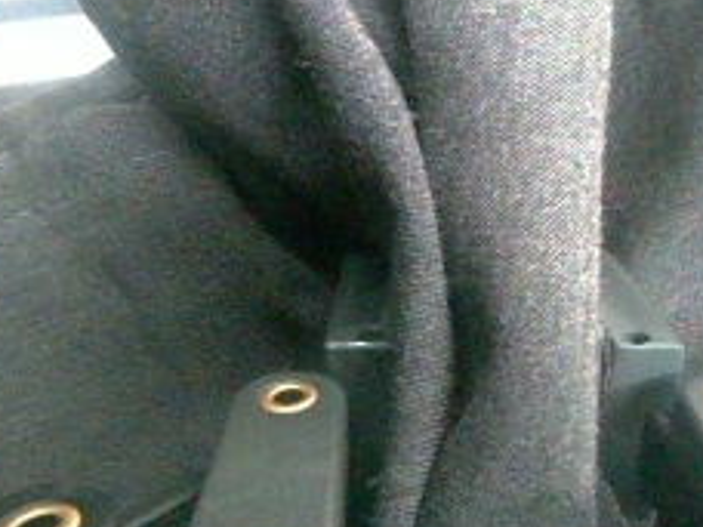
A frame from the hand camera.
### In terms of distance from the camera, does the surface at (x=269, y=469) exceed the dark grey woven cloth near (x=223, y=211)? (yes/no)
no

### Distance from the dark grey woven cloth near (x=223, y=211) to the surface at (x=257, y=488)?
82 mm

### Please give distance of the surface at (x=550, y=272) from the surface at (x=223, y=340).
74 mm

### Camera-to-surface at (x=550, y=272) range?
74 mm

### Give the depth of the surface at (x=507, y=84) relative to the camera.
75 mm

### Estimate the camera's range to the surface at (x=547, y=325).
73 mm

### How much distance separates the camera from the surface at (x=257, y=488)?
61 mm

